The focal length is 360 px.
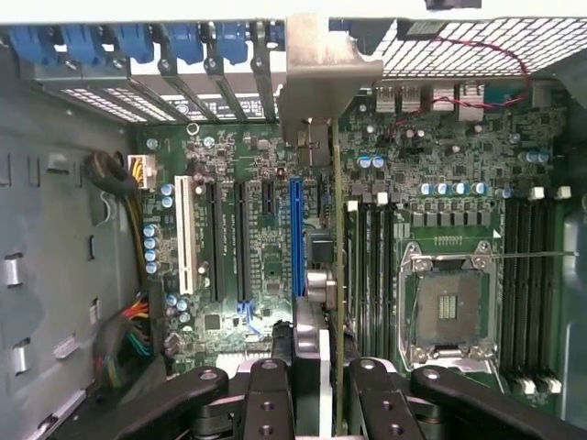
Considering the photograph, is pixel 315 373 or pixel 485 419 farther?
pixel 315 373

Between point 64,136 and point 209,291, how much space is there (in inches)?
5.53

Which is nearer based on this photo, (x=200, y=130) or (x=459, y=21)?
(x=459, y=21)

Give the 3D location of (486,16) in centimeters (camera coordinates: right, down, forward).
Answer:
(6.4, -6.9, 11.8)

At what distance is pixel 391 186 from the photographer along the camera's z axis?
0.270 meters

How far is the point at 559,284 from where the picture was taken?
27.7cm

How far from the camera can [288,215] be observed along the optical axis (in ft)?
0.886

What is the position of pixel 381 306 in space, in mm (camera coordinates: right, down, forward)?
(68, 63, 276)

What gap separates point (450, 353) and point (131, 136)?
29.0 centimetres

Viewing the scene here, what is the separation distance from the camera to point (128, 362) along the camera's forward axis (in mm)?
229

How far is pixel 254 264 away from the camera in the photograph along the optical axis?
0.893 feet

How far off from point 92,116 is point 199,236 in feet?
0.343

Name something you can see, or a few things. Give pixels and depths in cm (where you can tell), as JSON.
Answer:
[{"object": "processor socket", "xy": [454, 306], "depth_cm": 27.8}, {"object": "gpu", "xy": [337, 257]}]

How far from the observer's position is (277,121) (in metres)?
0.263

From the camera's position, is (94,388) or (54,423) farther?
(94,388)

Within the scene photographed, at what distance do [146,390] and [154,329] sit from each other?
0.044m

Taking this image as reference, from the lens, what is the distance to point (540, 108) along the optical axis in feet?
0.872

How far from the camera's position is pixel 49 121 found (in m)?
0.176
